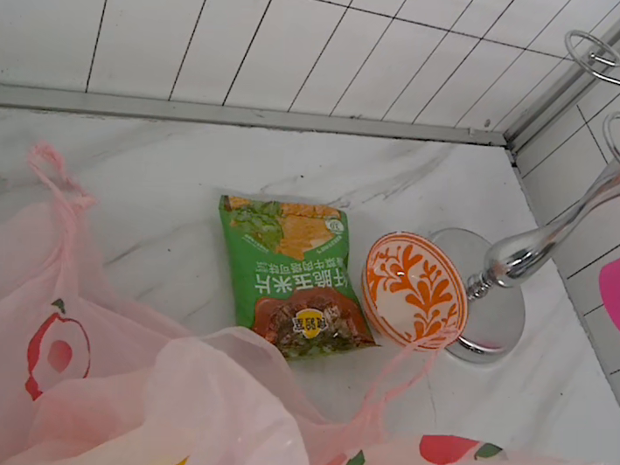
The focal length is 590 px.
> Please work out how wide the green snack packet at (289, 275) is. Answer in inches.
4.4 in, roughly.
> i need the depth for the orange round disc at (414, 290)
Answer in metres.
Approximately 0.596 m.
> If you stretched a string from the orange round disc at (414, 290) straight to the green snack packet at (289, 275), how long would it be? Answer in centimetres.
Best guess: 14.0 cm.
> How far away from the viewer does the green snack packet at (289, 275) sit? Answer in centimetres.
The camera is 52.0 cm from the green snack packet at (289, 275).
